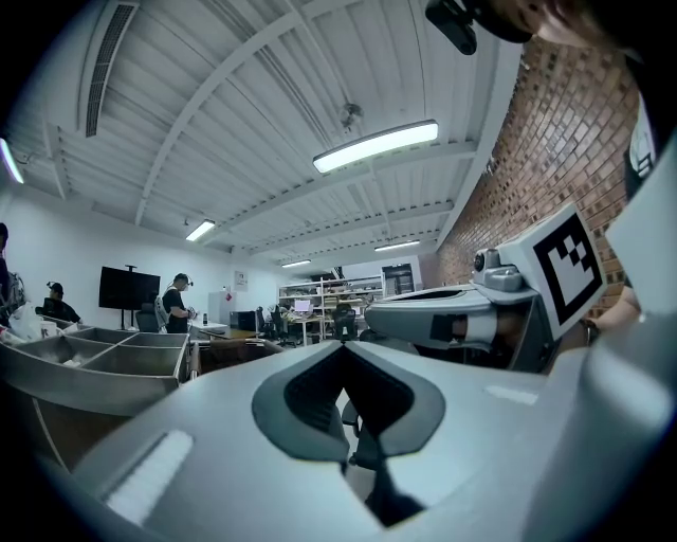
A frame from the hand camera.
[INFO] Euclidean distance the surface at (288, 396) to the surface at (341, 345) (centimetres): 4.6
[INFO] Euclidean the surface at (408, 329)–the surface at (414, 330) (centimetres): 0.4
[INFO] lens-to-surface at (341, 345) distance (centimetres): 9.5
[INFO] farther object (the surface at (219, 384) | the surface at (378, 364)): surface at (378, 364)
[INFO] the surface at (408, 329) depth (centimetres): 10.4
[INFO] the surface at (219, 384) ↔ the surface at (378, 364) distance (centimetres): 7.4
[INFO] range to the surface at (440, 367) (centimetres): 6.2
